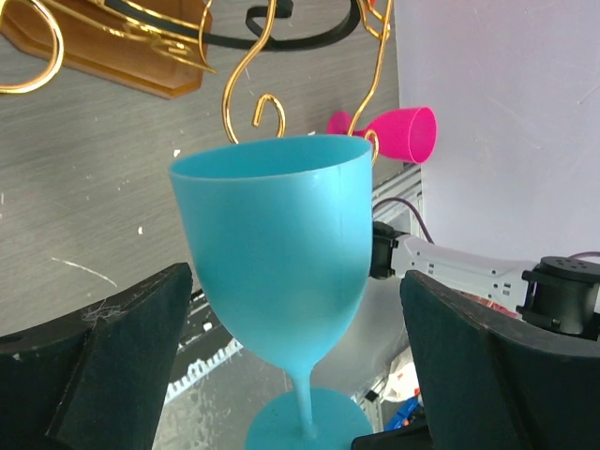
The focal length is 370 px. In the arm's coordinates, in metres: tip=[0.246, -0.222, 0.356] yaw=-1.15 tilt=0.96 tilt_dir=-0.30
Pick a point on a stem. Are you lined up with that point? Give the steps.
Stem: at (301, 380)
Where the gripper would land, going straight down: (294, 268)
Gap right in the picture ~ 0.013 m
Gap up in the picture ~ -0.063 m
Picture right, in the arm's axes = (cos(yaw), sin(yaw)) = (cos(-1.15), sin(-1.15)) = (0.408, -0.913)
Picture up, in the arm's axes = (-sin(yaw), cos(yaw)) = (0.913, 0.408)
Move = gap right * picture right + gap up * picture up = 0.013 * (0.408, -0.913) + (-0.063) * (0.913, 0.408) = (-0.052, -0.038) m
New position = tip + move = (0.246, -0.222) + (-0.052, -0.038) = (0.194, -0.260) m
Distance to move = sqrt((-0.052)**2 + (-0.038)**2) = 0.064 m
Lined up (within 0.02 m)? 0.064 >= 0.02, so no
